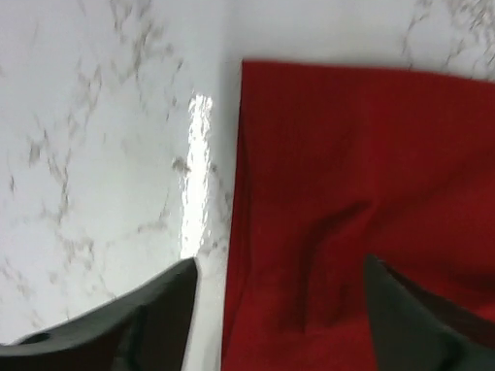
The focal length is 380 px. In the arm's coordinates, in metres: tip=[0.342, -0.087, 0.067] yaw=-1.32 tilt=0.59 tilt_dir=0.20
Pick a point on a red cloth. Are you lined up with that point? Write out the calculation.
Red cloth: at (448, 177)
Going straight down, the gripper lands at: (277, 229)
Error right in the image ~ 0.087 m
Error up in the image ~ 0.026 m
Image right, in the arm's axes = (cos(yaw), sin(yaw)) = (cos(-1.32), sin(-1.32)) = (0.248, -0.969)
Image up, in the arm's axes = (-sin(yaw), cos(yaw)) = (0.969, 0.248)
Move = error right * image right + error up * image up = 0.087 * (0.248, -0.969) + 0.026 * (0.969, 0.248) = (0.047, -0.078) m
New position = tip + move = (0.342, -0.087) + (0.047, -0.078) = (0.389, -0.165) m
Distance to move = sqrt(0.047**2 + (-0.078)**2) = 0.091 m
Lined up (within 0.02 m)? 0.091 >= 0.02, so no
